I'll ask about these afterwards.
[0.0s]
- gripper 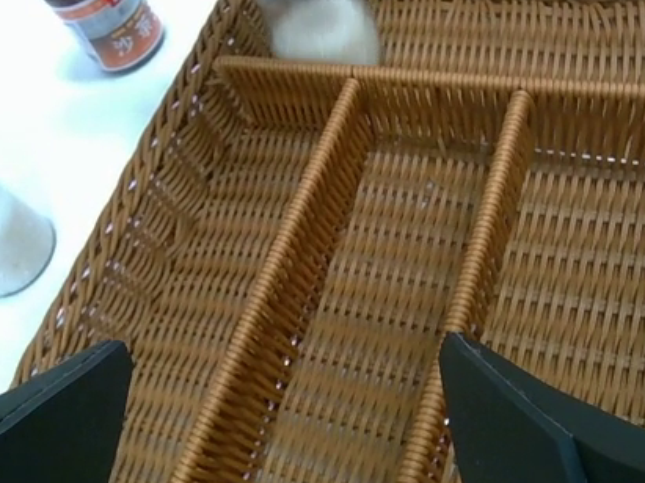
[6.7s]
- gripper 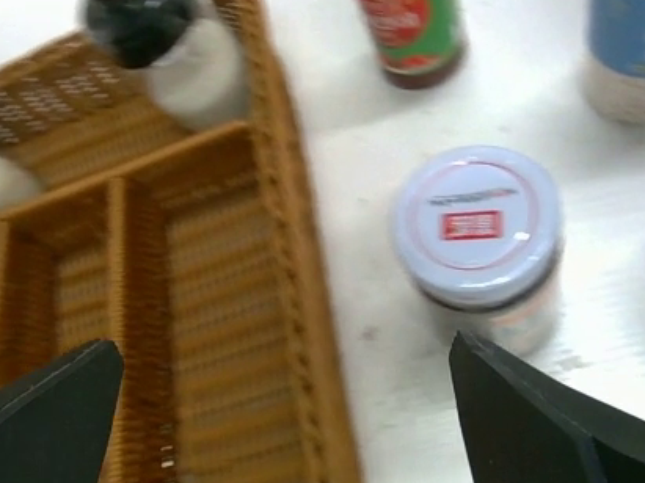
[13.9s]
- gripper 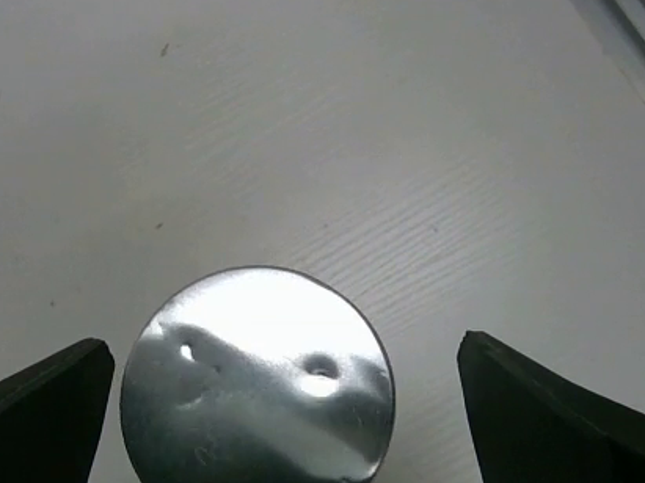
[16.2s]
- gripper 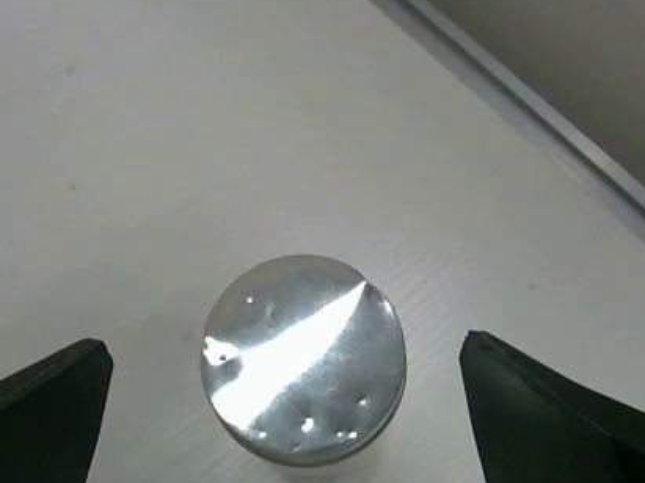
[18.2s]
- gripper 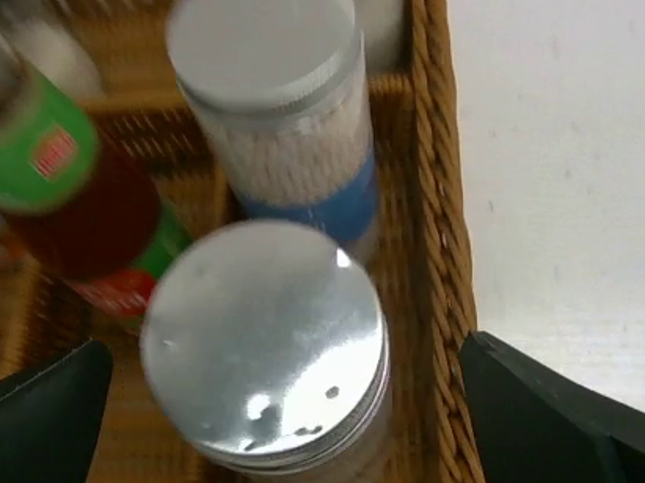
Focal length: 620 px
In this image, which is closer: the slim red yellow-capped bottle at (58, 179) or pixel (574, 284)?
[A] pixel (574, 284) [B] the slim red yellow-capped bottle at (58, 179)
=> B
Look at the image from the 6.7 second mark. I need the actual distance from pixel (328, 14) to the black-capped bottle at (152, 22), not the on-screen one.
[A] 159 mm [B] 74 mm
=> A
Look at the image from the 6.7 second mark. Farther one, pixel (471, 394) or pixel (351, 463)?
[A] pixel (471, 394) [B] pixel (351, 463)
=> B
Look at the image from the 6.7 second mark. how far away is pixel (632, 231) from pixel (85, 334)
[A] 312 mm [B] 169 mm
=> A
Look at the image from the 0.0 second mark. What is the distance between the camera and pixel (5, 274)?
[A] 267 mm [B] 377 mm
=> B
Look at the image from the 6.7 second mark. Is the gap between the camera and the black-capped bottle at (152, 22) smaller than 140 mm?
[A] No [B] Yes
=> A
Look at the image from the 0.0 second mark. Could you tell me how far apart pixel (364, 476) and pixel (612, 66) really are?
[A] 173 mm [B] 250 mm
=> B
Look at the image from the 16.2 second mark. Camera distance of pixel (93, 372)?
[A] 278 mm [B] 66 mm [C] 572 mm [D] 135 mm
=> D
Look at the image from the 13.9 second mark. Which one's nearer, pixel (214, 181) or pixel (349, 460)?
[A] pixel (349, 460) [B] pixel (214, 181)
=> A
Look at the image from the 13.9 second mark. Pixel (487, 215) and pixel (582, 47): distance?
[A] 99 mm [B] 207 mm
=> A
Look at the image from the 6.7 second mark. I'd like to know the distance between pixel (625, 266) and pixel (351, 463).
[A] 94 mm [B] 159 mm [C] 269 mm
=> B
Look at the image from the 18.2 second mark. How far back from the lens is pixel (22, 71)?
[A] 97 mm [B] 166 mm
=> B
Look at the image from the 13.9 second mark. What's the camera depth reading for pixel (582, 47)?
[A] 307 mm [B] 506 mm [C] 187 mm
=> A
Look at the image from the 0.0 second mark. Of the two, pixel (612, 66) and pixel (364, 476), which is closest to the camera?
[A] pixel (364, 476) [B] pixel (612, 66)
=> A
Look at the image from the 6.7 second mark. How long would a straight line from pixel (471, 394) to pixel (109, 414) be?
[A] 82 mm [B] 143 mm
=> A
